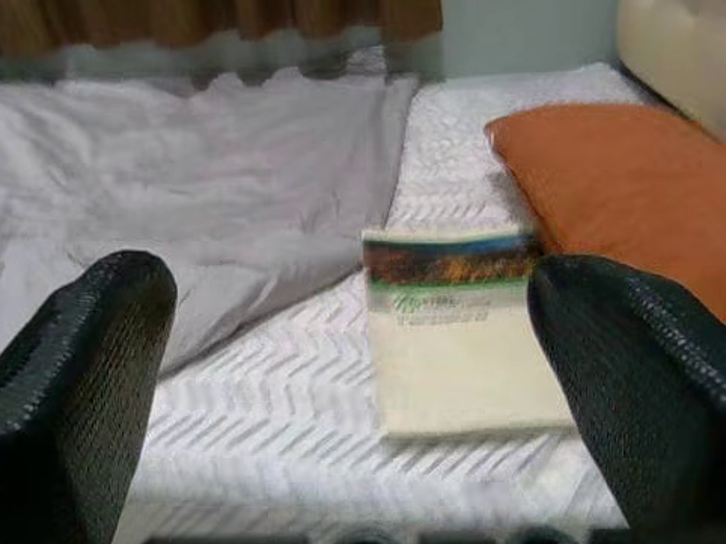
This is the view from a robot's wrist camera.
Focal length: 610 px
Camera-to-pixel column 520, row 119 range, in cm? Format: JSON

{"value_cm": 71.9}

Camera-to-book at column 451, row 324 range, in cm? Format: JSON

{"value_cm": 55.2}

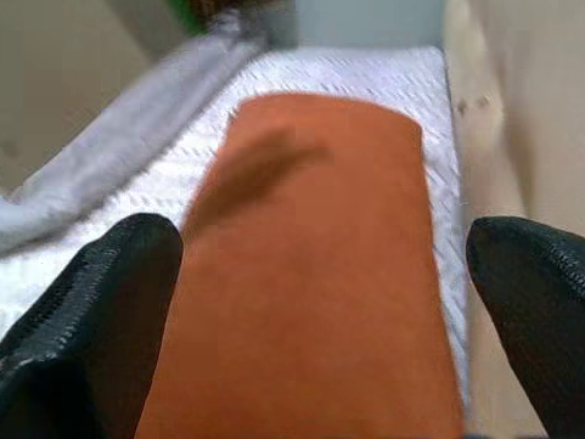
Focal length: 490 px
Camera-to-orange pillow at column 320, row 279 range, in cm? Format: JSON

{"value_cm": 30.9}

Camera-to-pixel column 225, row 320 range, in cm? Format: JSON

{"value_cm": 28.7}

